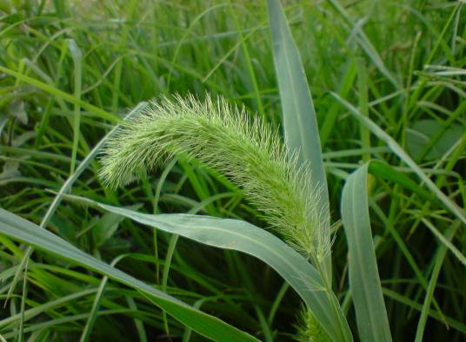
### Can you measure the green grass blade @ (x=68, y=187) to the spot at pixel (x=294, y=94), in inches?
4.1 inches

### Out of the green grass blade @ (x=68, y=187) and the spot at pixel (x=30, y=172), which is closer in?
the green grass blade @ (x=68, y=187)

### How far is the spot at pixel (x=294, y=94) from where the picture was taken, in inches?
14.5 inches

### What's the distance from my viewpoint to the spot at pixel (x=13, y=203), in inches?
17.6 inches

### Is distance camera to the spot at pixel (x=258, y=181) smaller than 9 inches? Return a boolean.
false

